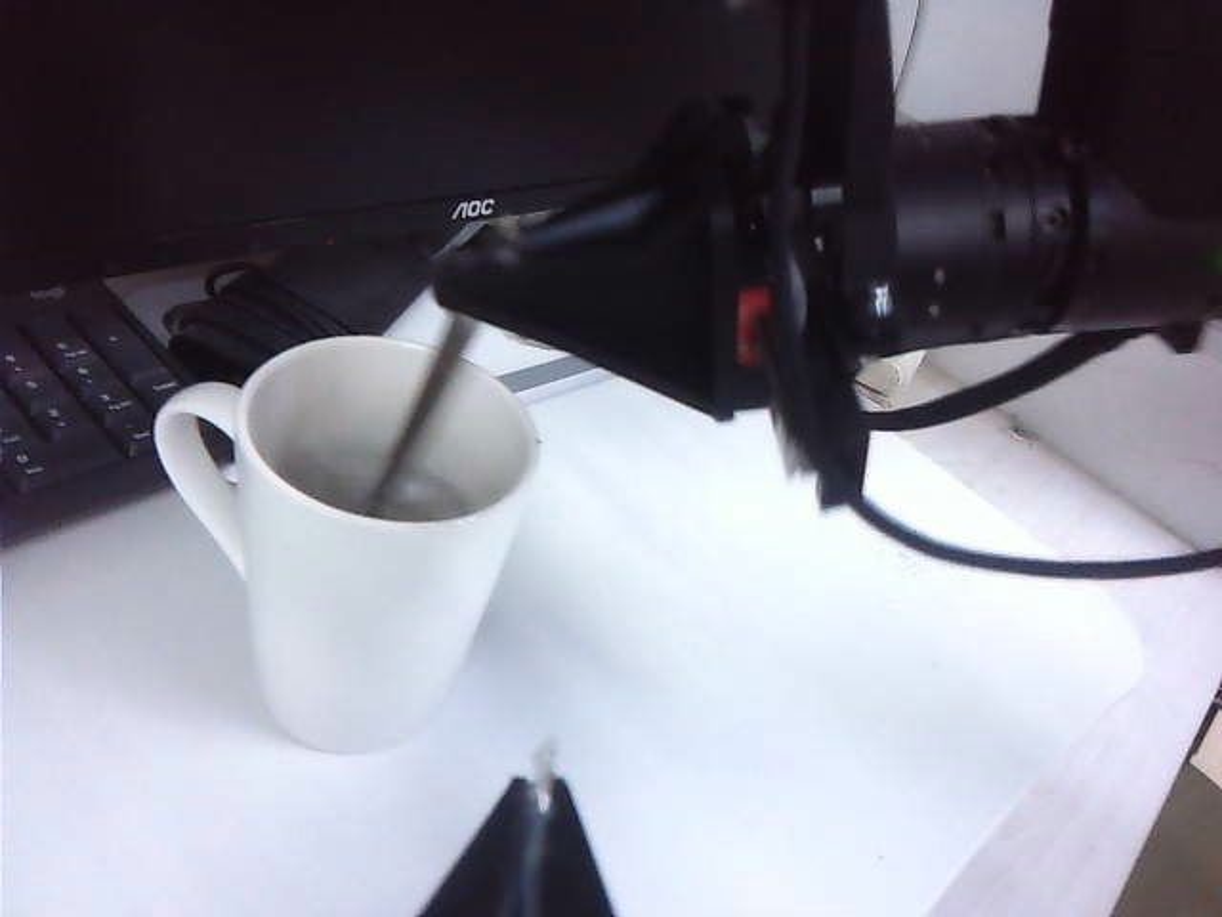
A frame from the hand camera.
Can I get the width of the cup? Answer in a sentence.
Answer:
Side to side, the width of the cup is about 3.7 in.
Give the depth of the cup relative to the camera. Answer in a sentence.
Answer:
The estimated depth of the cup from the camera is 8.9 in.
